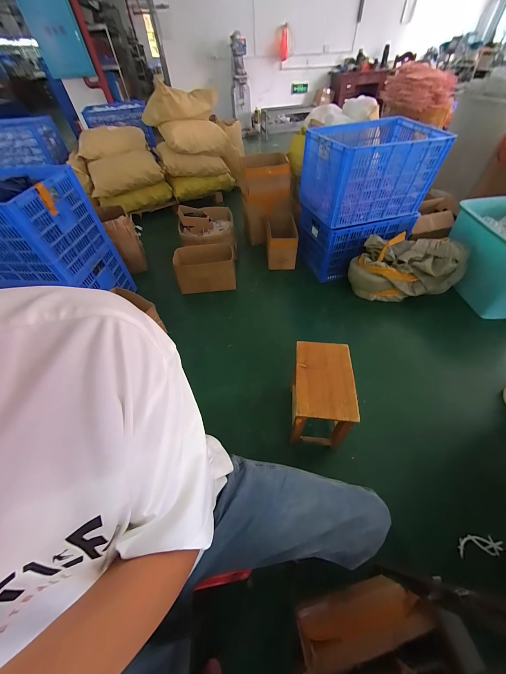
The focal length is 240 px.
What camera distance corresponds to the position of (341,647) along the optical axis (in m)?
0.481

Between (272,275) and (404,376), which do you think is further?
(272,275)

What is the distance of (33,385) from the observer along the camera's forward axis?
0.470 feet

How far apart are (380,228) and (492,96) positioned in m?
1.266

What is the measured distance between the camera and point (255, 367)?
1317mm

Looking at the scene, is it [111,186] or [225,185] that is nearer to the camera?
[111,186]

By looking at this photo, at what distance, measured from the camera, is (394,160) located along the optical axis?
121.9 cm

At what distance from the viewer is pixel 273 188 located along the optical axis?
1.726 metres

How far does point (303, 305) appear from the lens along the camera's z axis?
61.96 inches

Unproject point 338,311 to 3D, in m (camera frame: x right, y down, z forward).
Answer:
(0.560, -0.170, 1.557)

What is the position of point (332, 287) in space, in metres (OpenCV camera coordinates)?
(0.542, -0.334, 1.615)

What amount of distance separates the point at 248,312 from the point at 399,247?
970mm

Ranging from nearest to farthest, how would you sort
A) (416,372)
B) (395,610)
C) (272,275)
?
(395,610), (416,372), (272,275)

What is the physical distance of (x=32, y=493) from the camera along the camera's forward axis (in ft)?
0.511

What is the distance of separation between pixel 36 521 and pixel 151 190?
8.283 ft

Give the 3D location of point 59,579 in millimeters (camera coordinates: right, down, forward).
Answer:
(-163, 205, 201)

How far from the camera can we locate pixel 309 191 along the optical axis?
1.505m

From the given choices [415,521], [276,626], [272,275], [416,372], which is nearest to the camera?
[276,626]

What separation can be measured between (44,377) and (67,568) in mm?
178

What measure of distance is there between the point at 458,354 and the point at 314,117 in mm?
1923

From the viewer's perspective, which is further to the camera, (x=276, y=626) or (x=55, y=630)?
(x=276, y=626)

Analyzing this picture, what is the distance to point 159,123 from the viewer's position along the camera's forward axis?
1940 millimetres

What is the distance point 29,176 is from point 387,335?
6.643 feet
